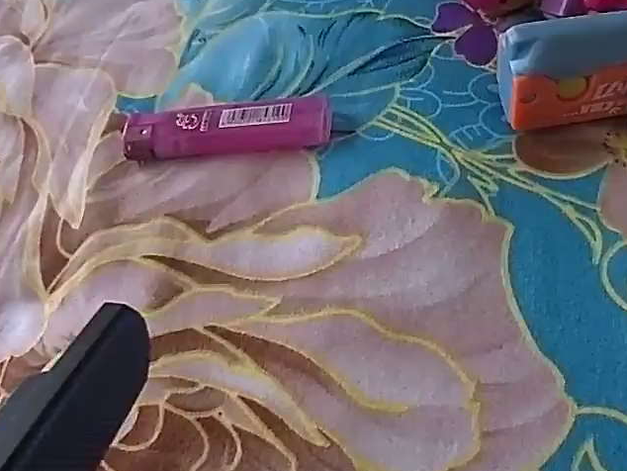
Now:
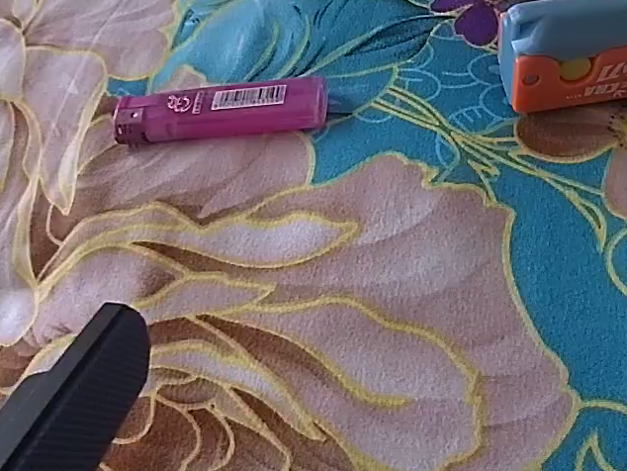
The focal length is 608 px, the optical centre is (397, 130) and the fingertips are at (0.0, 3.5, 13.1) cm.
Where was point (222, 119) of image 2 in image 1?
[229, 136]
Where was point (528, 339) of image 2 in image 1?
[525, 348]
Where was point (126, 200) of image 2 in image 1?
[135, 214]
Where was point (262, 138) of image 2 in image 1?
[268, 155]
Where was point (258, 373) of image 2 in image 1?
[264, 381]
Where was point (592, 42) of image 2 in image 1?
[588, 61]
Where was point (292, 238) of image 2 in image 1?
[297, 252]
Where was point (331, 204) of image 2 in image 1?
[335, 219]
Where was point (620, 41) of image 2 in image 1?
[615, 60]
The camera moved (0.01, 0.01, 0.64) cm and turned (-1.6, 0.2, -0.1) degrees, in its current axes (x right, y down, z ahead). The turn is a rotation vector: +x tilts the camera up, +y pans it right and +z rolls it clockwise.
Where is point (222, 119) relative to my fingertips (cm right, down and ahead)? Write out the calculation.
In image 1: (229, 136)
Lens distortion: small
With the camera's turn undone = (229, 136) rotated by (1.6, -0.2, 0.1) degrees = (227, 119)
Disparity in x = 227 − 222 = 5 px, too small to triangulate
Depth by eye ≈ 20.1 cm
Right of the camera ≈ -6.0 cm
Down from the camera ≈ -0.4 cm
Offset = (right, down, depth) − fingertips = (-6.0, -0.4, 20.1) − (0.0, 3.5, 13.1) = (-6.0, -3.9, 7.0) cm
Would closing now pinch that exact spot? no
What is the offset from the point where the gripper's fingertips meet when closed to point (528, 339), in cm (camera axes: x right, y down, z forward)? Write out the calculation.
In image 1: (525, 348)
Lens distortion: too large to triangulate
Depth by eye ≈ 14.8 cm
Right of the camera ≈ 3.4 cm
Down from the camera ≈ 5.4 cm
Offset = (right, down, depth) − fingertips = (3.4, 5.4, 14.8) − (0.0, 3.5, 13.1) = (3.4, 1.9, 1.7) cm
Would closing now pinch that exact spot? no
